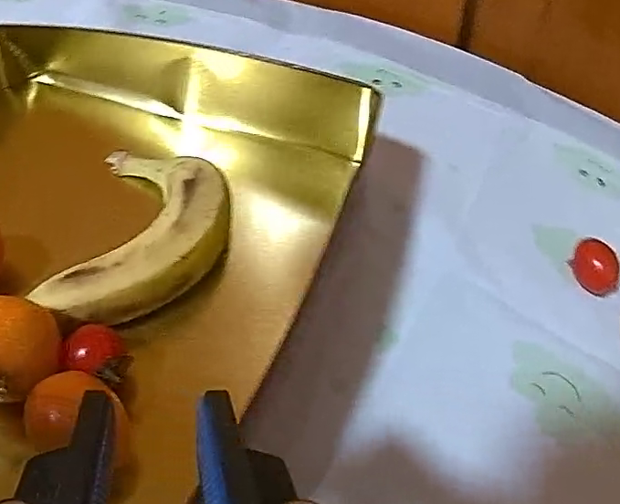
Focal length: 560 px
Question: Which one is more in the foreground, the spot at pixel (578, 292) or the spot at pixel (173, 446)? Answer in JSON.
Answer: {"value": "spot at pixel (173, 446)"}

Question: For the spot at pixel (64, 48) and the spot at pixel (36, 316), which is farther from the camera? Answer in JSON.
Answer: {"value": "spot at pixel (64, 48)"}

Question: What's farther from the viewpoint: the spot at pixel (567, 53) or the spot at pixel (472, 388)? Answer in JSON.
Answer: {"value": "spot at pixel (567, 53)"}

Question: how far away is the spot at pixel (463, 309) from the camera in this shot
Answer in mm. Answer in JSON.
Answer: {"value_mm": 269}

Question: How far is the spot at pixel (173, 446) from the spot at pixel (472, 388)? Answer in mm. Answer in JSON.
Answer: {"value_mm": 131}

